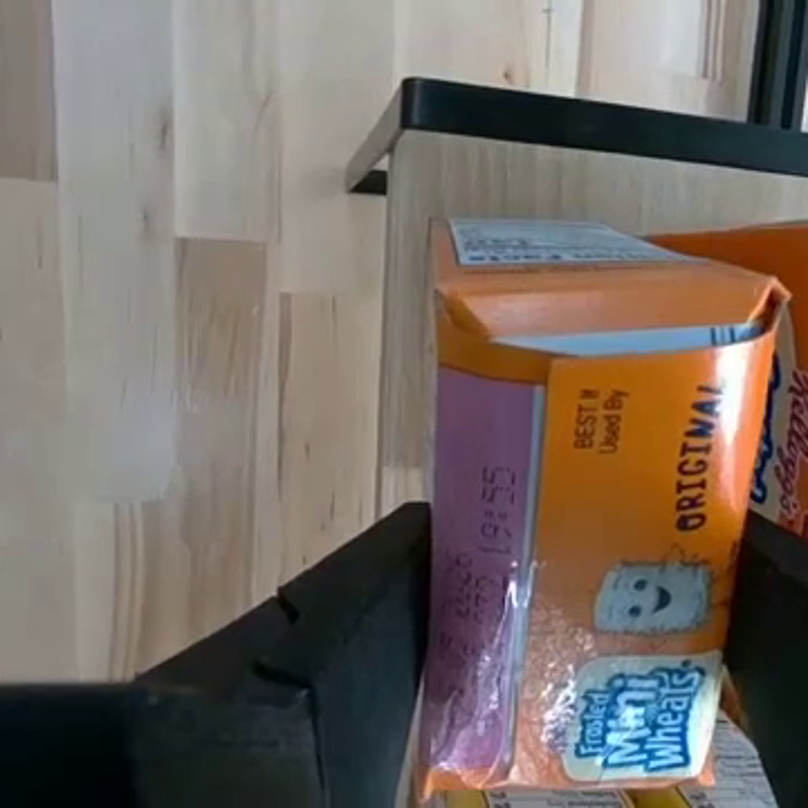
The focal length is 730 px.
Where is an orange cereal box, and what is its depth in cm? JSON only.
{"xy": [607, 333], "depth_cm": 7.7}
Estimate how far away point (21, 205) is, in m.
0.294
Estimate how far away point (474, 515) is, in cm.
8.3
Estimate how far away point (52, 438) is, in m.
0.314
